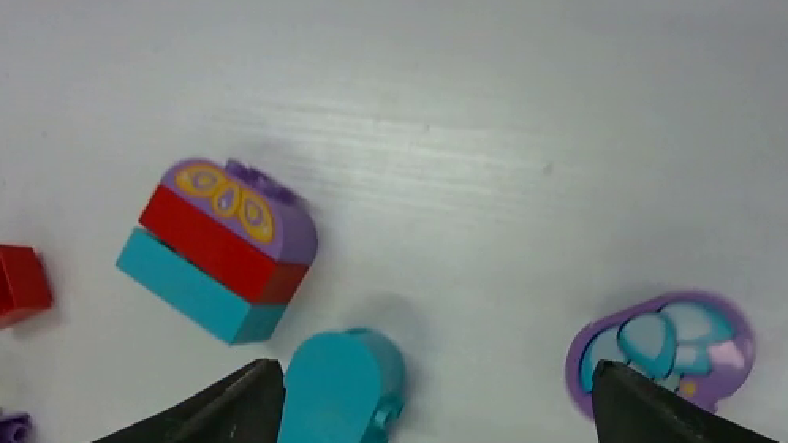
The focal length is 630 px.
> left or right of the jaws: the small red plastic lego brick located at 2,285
Left
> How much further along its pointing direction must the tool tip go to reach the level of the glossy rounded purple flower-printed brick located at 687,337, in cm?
About 4.0 centimetres
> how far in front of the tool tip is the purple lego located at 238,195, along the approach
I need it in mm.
About 105 millimetres
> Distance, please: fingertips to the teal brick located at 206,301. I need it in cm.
About 13.4 centimetres
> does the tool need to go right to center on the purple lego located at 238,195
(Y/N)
N
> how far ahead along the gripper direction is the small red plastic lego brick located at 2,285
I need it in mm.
About 102 millimetres
